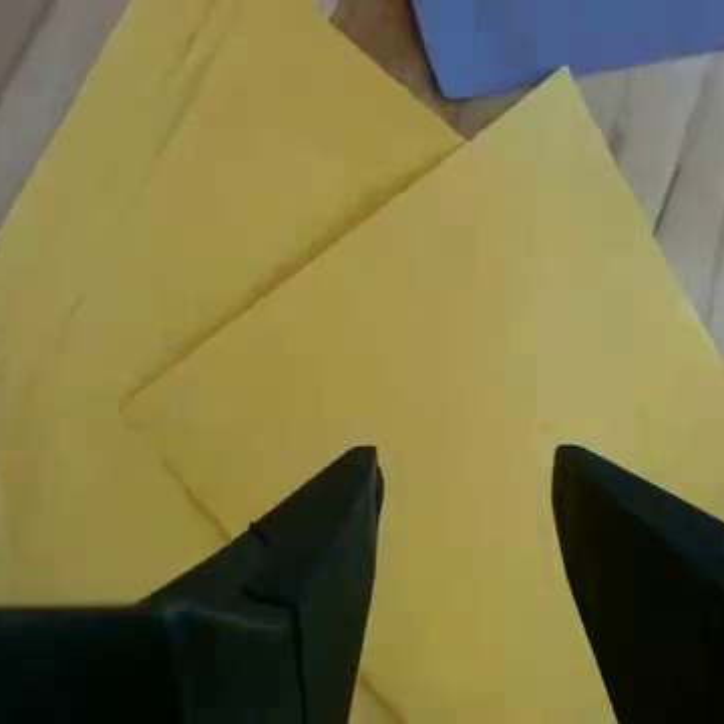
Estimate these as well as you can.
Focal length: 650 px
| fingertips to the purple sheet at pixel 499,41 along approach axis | 19 centimeters |
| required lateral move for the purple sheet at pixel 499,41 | right |
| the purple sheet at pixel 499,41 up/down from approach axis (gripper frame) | 9 centimeters up |
